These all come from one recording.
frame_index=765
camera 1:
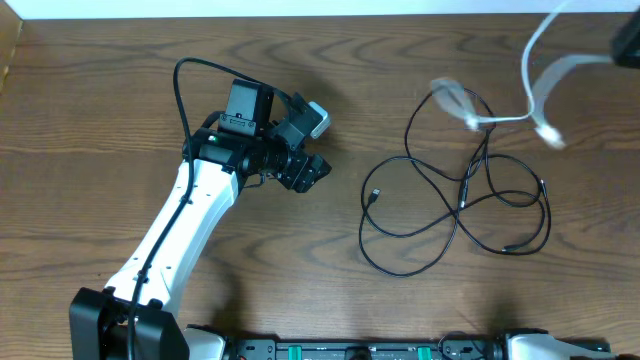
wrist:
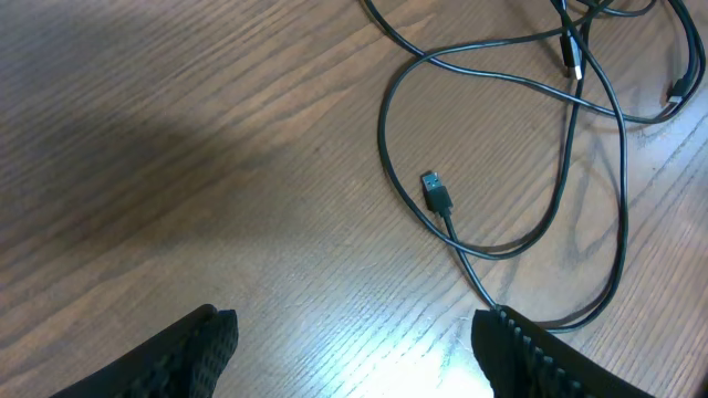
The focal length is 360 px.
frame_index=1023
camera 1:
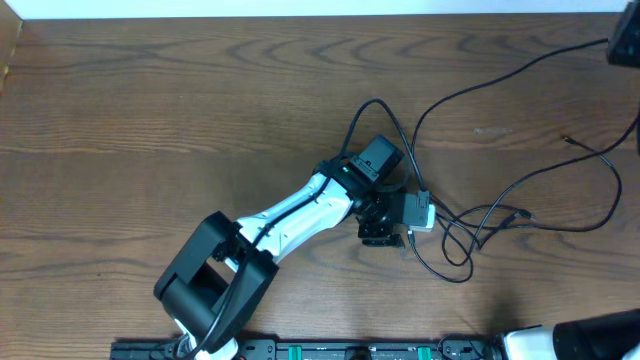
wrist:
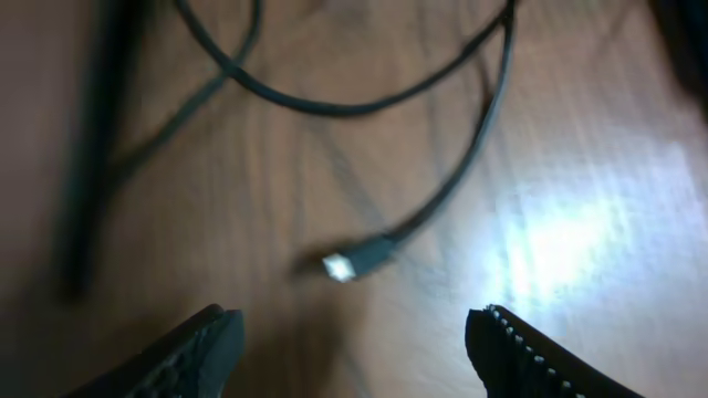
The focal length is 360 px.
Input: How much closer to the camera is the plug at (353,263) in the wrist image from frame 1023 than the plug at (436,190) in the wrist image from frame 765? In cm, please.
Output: 11.4 centimetres.
